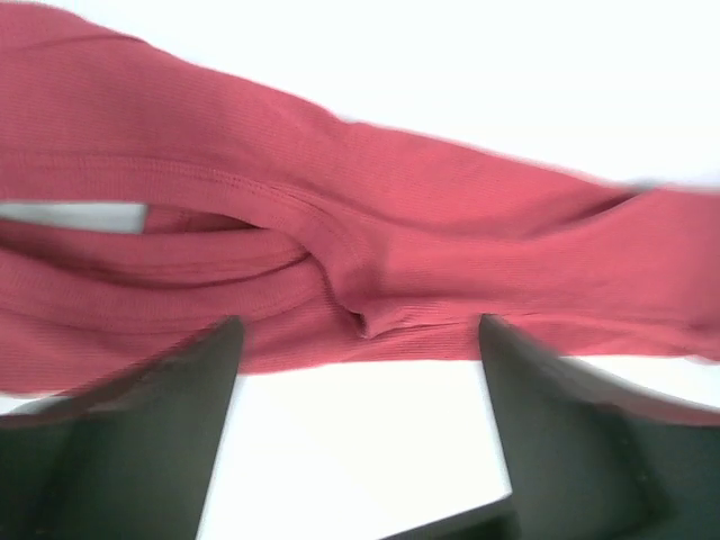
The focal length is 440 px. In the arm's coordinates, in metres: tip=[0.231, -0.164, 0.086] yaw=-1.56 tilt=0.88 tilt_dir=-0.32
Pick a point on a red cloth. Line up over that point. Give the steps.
Red cloth: at (358, 241)
Spot straight below the gripper: (304, 299)
Gap right in the picture ≈ 0.026 m
Gap up in the picture ≈ 0.029 m
Picture right, in the arm's axes = (cos(yaw), sin(yaw)) = (cos(-1.56), sin(-1.56)) = (0.011, -1.000)
Picture up, in the arm's axes = (-sin(yaw), cos(yaw)) = (1.000, 0.011)
Move = gap right * picture right + gap up * picture up = 0.026 * (0.011, -1.000) + 0.029 * (1.000, 0.011) = (0.029, -0.026) m
Target = tip + move = (0.231, -0.164) + (0.029, -0.026) = (0.260, -0.190) m
Distance to move = sqrt(0.029^2 + (-0.026)^2) = 0.039 m
Already lined up (within 0.02 m)? 0.039 >= 0.02, so no
